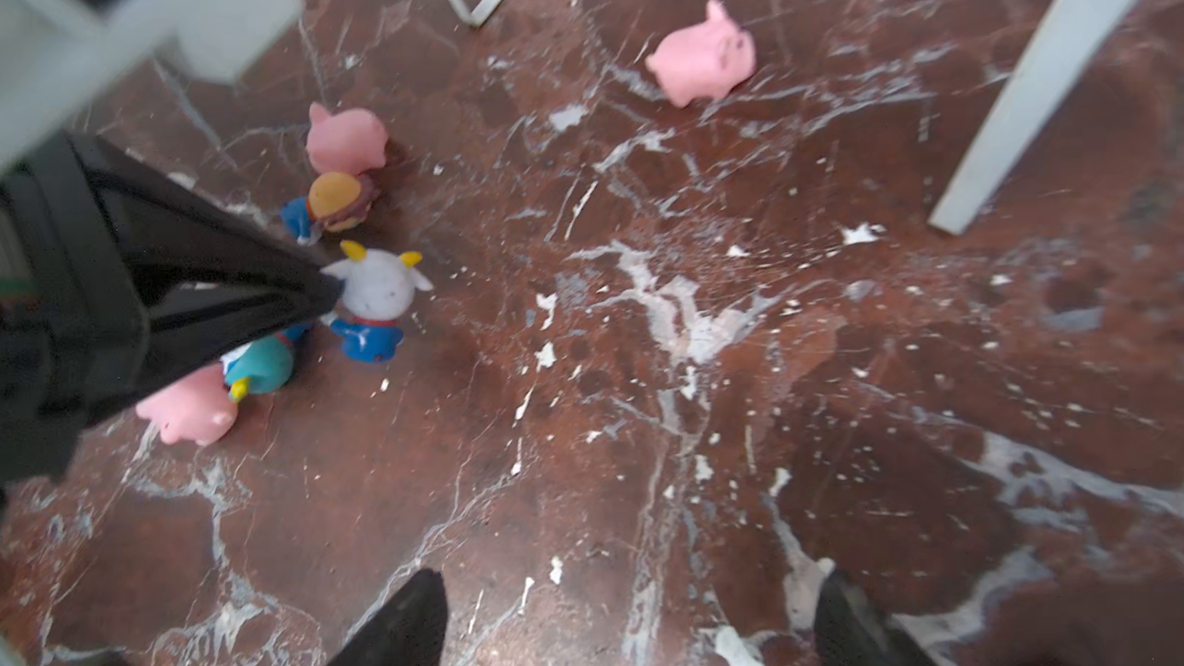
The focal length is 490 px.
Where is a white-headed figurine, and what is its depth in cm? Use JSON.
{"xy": [382, 279], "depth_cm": 19.8}
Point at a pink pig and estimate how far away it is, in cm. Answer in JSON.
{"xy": [702, 62], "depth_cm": 22.7}
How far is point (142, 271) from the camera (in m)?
0.120
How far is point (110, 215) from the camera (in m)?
0.119
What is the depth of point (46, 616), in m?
0.243
